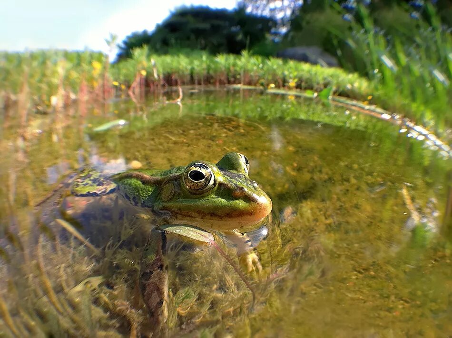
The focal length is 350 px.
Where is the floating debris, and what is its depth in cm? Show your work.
Location: (110, 125)
Opposite edges: (93, 130), (126, 121)
Size in the image = sqrt((126 - 93)^2 + (130 - 121)^2) = 34 px
Actual size: about 4.5 cm
Depth = focal length * actual size / size in the image = 350 * 4.5 / 34 = 46.3 cm
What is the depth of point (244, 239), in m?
0.232
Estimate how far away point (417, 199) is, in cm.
26.9
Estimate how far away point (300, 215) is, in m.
0.254
